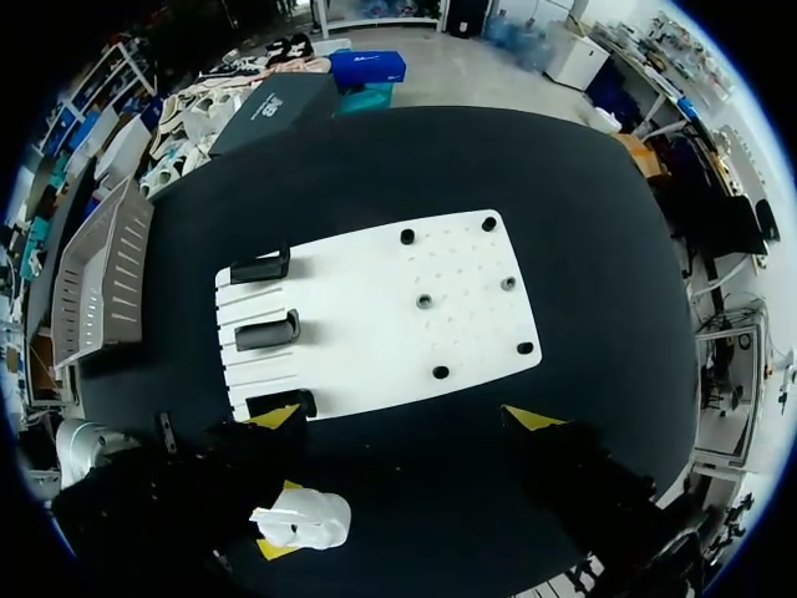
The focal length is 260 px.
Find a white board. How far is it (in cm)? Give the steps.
Position in the image: (366, 354)
Opposite edges: (353, 232), (392, 404)
Size in pixels = sqrt((392 - 353)^2 + (404 - 232)^2) = 176 px
Real size: about 15.7 cm
Distance from the camera = focal length * real size / size in pixels = 260 * 15.7 / 176 = 23.2 cm
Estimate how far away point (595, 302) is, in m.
0.24
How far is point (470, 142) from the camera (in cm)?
26.6
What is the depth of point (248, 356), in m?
0.21
